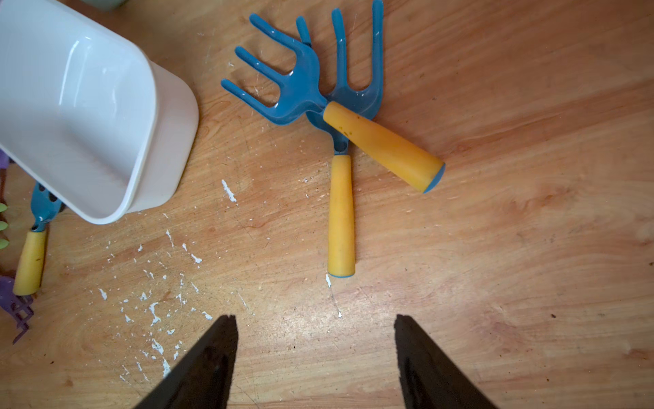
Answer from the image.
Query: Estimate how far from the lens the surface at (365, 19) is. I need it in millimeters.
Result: Close to 204 millimeters.
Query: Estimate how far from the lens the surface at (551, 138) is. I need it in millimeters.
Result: Close to 173 millimeters.
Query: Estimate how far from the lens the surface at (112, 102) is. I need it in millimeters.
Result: Close to 297 millimeters.
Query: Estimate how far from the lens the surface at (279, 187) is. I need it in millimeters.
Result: Close to 239 millimeters.
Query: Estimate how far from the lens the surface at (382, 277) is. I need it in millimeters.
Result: Close to 216 millimeters.
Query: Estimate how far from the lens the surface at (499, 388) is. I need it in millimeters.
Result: Close to 194 millimeters.
